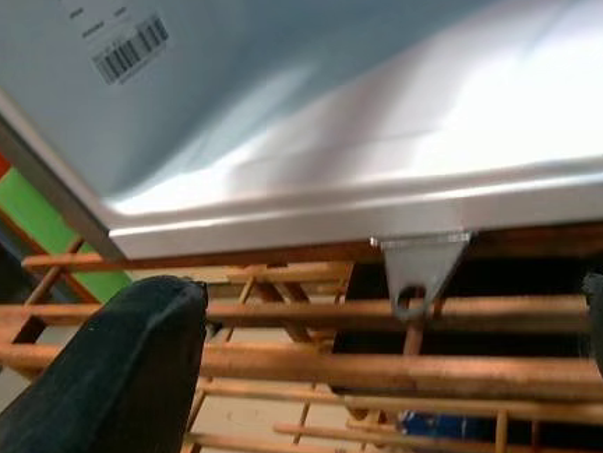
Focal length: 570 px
The camera sees pixel (x=493, y=186) at a depth of 215mm.
Of pixel (x=591, y=291) and pixel (x=189, y=151), the lower depth value goes to pixel (x=591, y=291).
When pixel (x=193, y=332) and pixel (x=30, y=179) are compared by camera distance, the farther is pixel (x=30, y=179).
Seen from the camera, pixel (x=17, y=157) lies at a depth of 291mm.
The range from the camera to pixel (x=381, y=72) is 312mm.
